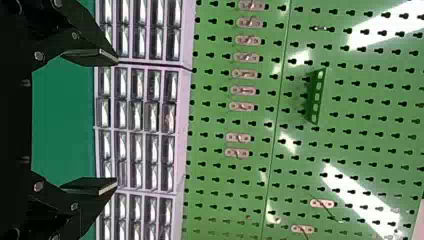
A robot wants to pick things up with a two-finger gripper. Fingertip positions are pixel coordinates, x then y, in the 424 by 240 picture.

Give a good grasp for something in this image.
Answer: [[307, 94], [331, 101]]

